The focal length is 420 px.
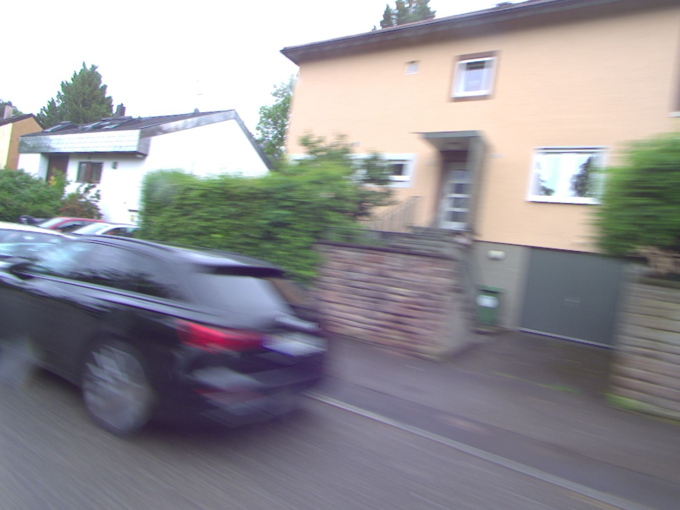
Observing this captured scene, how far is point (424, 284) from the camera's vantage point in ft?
23.4

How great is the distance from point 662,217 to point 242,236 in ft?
25.4

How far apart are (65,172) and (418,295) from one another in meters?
27.6

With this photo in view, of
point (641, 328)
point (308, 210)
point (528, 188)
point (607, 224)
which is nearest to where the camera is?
point (641, 328)

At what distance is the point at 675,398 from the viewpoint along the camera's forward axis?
16.6ft

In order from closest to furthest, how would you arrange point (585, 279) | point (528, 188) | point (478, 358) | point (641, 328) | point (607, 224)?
point (641, 328), point (607, 224), point (478, 358), point (585, 279), point (528, 188)

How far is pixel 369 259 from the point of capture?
306 inches

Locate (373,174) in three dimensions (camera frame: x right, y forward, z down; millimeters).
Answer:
(862, 10593, -1944)

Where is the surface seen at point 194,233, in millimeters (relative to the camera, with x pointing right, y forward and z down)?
(-3471, 10374, -493)

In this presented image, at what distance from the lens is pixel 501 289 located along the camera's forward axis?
10.5m

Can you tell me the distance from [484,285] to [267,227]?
5702 mm

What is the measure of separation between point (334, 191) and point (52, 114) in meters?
64.6

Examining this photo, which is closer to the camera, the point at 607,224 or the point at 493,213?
the point at 607,224

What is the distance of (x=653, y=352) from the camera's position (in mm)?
5219

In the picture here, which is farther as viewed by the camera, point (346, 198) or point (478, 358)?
point (346, 198)

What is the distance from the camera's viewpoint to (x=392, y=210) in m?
12.1

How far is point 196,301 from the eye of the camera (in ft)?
10.2

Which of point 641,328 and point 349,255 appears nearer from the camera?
point 641,328

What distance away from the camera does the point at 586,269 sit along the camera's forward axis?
33.2 feet

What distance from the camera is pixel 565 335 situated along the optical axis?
10.2 metres

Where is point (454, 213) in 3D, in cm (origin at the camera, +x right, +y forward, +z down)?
(298, 1066, -103)

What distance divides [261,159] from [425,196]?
1817 cm

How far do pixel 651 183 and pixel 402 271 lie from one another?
152 inches
